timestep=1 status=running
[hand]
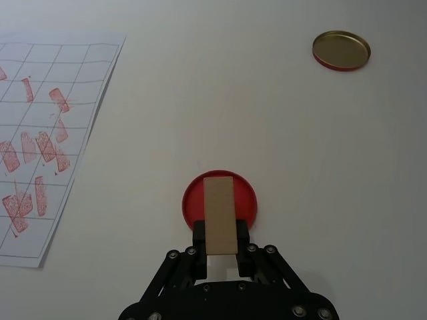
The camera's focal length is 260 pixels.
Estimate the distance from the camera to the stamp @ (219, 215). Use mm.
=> Maybe 157 millimeters.
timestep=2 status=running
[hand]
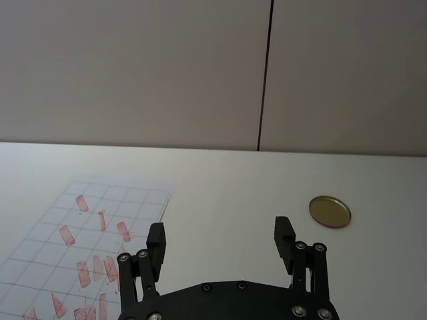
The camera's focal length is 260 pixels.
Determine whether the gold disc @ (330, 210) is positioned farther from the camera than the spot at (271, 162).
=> No.
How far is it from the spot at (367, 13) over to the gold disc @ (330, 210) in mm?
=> About 285 millimeters.
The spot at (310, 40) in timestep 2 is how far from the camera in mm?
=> 384 millimeters or so.
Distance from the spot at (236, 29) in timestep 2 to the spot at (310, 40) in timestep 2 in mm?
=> I'd say 110 millimeters.
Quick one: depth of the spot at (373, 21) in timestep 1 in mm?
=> Roughly 315 millimeters.
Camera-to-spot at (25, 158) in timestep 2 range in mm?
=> The camera is 516 millimeters from the spot at (25, 158) in timestep 2.
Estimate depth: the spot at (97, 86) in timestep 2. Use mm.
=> I'd say 470 millimeters.
